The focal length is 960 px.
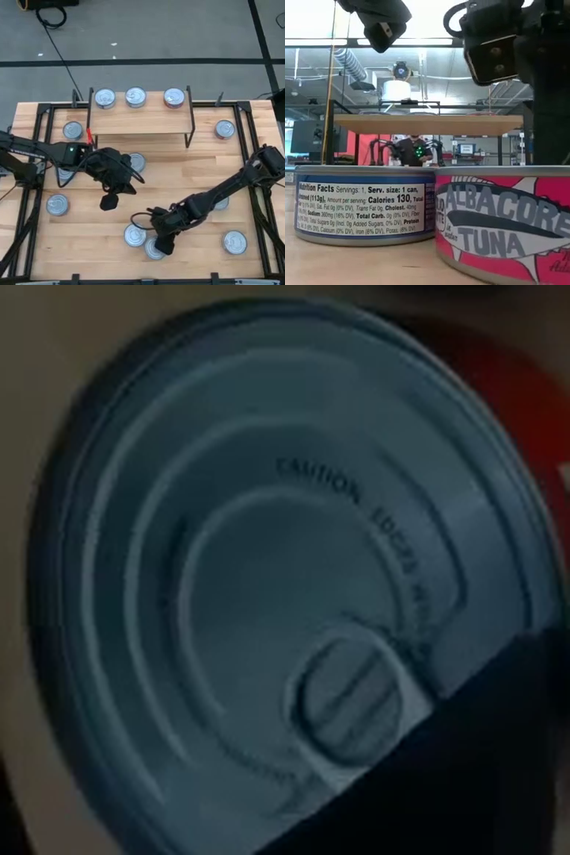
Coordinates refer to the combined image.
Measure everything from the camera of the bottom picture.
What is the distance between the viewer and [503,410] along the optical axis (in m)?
0.108

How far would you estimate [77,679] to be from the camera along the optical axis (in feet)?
0.477

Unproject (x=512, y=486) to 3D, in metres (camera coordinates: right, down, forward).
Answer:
(0.025, -0.009, 0.105)

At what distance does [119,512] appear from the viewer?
13.7cm

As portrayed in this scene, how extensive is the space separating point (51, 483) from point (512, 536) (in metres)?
0.068

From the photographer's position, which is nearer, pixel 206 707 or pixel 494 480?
pixel 494 480

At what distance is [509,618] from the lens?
107 mm

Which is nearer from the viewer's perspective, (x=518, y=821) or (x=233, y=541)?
(x=518, y=821)

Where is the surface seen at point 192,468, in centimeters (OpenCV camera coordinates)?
(-1.1, -1.3, 12.9)

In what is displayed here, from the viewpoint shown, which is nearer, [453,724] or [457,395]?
[453,724]

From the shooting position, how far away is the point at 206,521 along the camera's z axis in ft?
0.429

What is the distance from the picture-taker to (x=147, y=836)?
0.464ft

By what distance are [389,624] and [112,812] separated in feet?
0.170

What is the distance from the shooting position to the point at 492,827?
6.3cm

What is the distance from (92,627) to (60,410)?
2.38 inches

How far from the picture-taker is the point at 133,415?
13.2cm

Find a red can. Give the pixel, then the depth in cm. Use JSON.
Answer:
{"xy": [292, 583], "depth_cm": 12.5}

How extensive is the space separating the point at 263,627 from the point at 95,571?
0.026 meters
